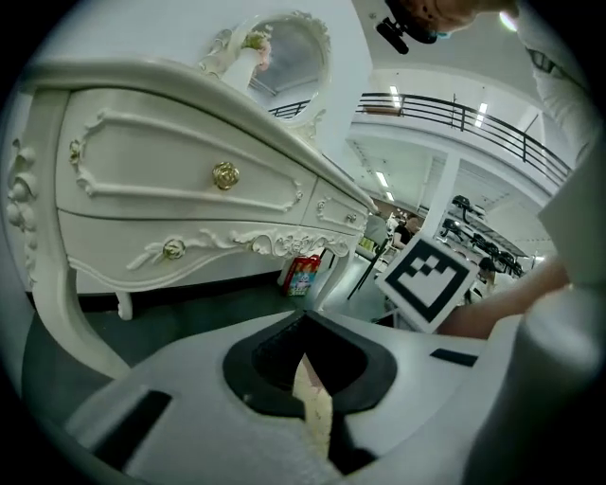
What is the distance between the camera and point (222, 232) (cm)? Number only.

18.7

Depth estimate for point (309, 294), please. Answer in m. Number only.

1.081

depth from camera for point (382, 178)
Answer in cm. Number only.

432.6

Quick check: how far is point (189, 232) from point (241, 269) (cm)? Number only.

70.7

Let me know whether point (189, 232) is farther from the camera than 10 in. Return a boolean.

False

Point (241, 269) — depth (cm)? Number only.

79.2

